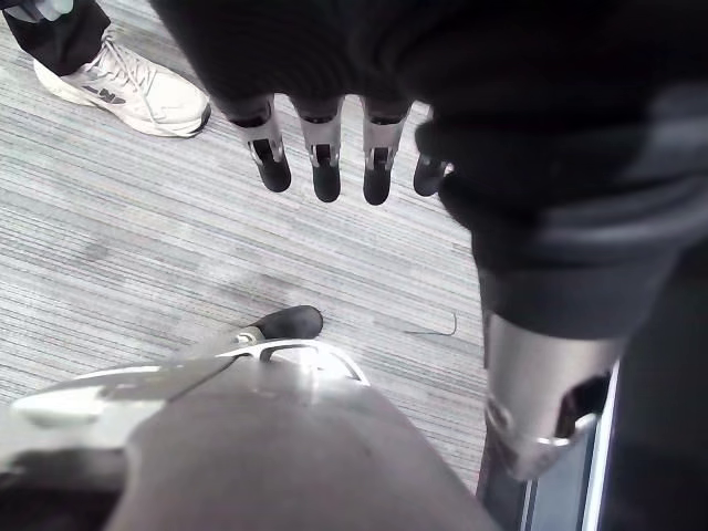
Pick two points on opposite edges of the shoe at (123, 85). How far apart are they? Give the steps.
Physical size: about 11.1 cm
Endpoints: (111, 113), (137, 54)
Size in pixels = sqrt((137 - 111)^2 + (113 - 54)^2) = 64 px
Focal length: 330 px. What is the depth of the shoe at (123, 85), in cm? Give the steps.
Depth = focal length * physical size / size in pixels = 330 * 11.1 / 64 = 57.2 cm
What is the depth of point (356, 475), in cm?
10.2
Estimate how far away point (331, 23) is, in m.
0.06
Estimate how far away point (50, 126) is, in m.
0.58
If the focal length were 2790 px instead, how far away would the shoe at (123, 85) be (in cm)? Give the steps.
Depth = focal length * physical size / size in pixels = 2790 * 11.1 / 64 = 483.9 cm
